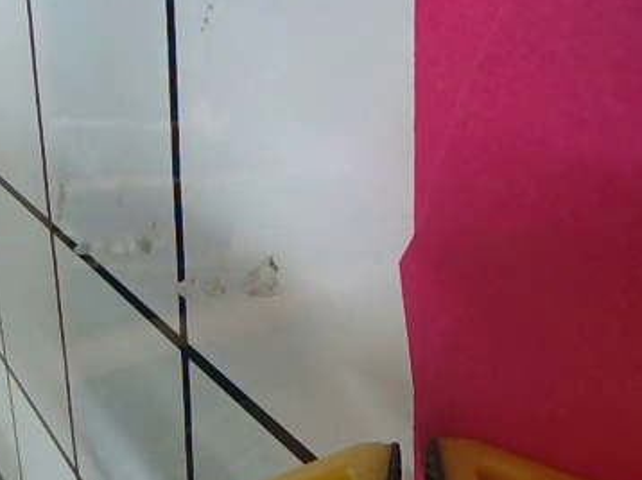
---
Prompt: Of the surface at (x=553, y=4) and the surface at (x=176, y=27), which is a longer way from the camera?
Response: surface at (x=176, y=27)

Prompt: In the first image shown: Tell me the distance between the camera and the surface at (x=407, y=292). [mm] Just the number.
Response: 95

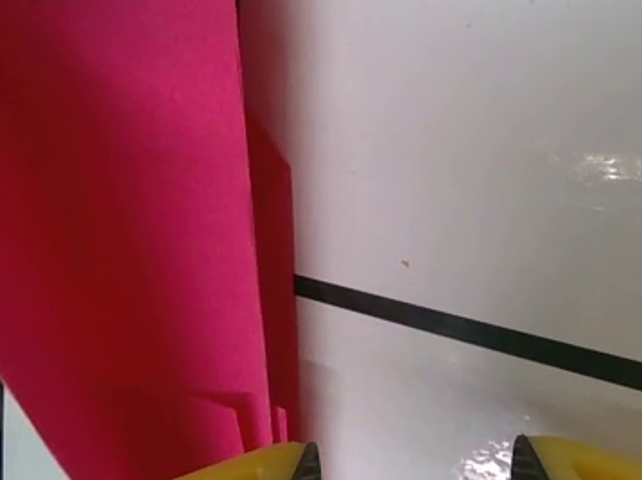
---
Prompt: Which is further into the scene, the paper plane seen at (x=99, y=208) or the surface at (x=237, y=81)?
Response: paper plane seen at (x=99, y=208)

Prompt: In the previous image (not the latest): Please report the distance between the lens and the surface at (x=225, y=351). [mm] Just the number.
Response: 153

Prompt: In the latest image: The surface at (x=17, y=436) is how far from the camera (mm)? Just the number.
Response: 224

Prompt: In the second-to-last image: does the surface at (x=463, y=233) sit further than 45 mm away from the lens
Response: yes

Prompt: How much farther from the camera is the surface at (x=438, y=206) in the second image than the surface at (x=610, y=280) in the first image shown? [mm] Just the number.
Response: 44

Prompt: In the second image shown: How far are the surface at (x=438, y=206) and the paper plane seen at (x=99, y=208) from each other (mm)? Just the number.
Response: 72

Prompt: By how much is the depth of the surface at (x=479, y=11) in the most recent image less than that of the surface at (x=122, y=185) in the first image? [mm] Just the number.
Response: 78

